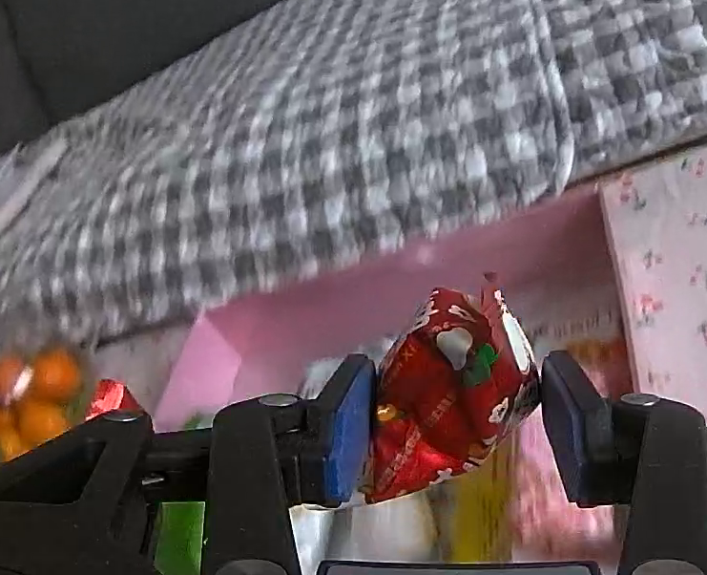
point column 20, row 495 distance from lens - 7.9 cm
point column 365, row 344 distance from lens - 41.3 cm
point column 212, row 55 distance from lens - 84.4 cm
